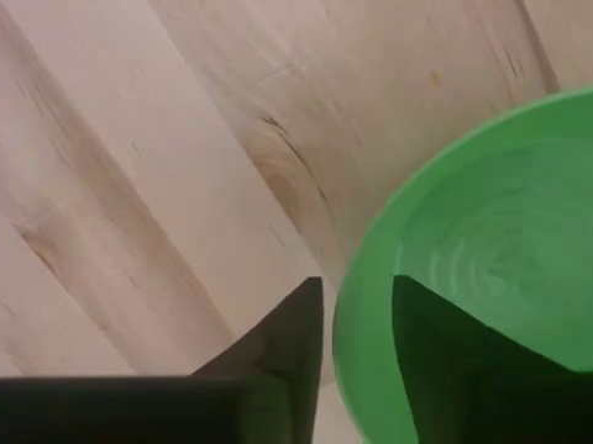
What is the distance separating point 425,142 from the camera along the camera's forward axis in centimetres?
12.2

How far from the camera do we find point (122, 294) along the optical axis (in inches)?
6.20

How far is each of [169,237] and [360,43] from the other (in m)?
0.091

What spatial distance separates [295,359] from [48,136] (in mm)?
127

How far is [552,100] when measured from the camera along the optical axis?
111 millimetres

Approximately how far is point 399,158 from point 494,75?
3.6 cm

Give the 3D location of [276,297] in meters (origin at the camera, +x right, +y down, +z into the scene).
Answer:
(-0.007, 0.028, 0.147)

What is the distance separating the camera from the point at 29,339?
0.563 ft

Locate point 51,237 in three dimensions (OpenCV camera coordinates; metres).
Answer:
(-0.091, 0.006, 0.155)

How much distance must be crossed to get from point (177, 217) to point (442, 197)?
0.090 metres

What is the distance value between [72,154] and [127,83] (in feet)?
0.109

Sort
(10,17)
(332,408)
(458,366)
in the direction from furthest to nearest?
(332,408) > (10,17) > (458,366)

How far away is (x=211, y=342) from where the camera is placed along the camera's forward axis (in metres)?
0.158

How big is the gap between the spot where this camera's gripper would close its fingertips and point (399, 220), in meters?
0.032

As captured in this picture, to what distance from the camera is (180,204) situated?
0.466 ft

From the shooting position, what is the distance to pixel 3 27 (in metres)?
0.133

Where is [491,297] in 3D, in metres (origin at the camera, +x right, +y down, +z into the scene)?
(0.066, 0.026, 0.131)

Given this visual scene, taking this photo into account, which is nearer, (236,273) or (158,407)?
(158,407)

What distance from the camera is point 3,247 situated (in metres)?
0.159

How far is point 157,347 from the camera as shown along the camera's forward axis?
0.162 m

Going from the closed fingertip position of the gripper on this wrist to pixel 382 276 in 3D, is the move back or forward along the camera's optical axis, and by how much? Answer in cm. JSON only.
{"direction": "forward", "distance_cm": 2.3}

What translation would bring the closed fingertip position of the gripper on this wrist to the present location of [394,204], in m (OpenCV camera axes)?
(0.015, -0.025, 0.021)

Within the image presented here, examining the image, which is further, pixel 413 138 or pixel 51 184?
pixel 51 184

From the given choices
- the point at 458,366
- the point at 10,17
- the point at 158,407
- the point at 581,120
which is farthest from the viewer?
the point at 10,17

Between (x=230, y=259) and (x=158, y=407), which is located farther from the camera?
(x=230, y=259)

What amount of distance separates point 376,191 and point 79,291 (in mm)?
120

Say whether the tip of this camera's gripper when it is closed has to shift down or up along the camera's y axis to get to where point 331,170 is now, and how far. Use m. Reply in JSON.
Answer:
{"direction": "up", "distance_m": 0.036}
